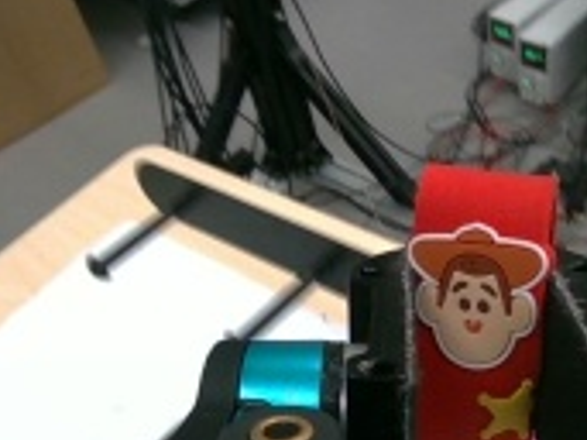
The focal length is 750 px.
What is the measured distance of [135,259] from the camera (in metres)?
0.535

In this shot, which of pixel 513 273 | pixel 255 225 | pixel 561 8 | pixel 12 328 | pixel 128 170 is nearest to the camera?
pixel 513 273

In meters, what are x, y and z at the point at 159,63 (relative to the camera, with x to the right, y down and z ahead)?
(-0.202, -0.240, 1.223)

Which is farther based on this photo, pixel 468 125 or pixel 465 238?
pixel 468 125

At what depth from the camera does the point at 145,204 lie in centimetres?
60.5

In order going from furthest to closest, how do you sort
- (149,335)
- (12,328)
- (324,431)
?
(12,328) > (149,335) > (324,431)

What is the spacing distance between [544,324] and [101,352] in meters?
0.419

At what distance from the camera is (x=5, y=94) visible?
1.888 metres

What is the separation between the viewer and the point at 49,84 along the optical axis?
1.947m

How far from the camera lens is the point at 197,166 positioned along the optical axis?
0.627 m

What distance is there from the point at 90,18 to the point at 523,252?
2.421 metres

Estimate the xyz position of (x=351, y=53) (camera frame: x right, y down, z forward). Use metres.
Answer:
(0.155, -0.419, 1.931)

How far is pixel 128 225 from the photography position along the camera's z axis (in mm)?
574

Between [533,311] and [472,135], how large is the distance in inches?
59.86

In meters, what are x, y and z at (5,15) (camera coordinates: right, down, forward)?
(-0.634, -0.452, 1.810)

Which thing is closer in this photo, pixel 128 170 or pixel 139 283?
pixel 139 283

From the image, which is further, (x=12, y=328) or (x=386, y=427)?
(x=12, y=328)

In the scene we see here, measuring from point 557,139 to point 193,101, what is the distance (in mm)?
726

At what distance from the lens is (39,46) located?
189.0 cm

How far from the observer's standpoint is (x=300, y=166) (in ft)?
5.007

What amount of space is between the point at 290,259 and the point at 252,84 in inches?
48.05

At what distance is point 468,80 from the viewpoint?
1728 millimetres

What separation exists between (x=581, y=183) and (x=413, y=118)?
1.455 ft
